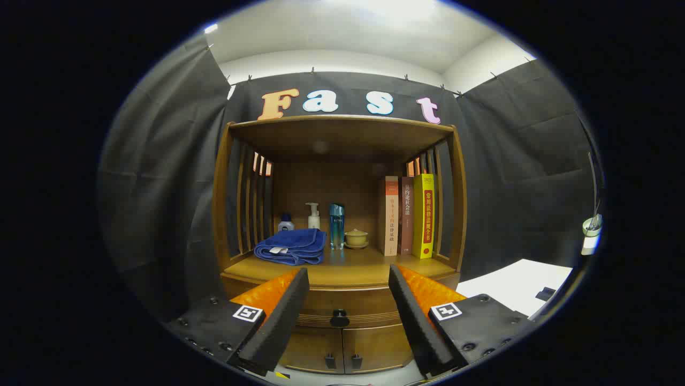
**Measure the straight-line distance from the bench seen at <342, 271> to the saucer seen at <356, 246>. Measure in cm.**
approx 20.8 centimetres

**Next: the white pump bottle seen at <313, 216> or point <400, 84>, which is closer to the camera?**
the white pump bottle seen at <313, 216>

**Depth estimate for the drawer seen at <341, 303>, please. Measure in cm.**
Its depth is about 29.5 centimetres.

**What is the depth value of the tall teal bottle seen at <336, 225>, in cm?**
61.8 centimetres.

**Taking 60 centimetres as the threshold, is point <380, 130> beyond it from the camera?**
No.

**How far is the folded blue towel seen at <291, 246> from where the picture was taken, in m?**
Close to 0.435 metres.

